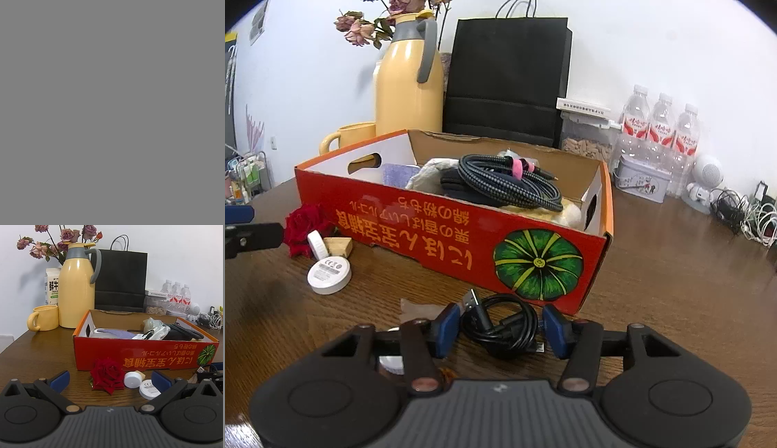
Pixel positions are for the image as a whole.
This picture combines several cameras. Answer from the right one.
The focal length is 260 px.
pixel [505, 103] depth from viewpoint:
46.9 cm.
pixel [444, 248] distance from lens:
18.8 cm.
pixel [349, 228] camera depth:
22.2 cm.
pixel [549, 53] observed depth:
38.0 cm.
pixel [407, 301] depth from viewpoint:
17.6 cm.
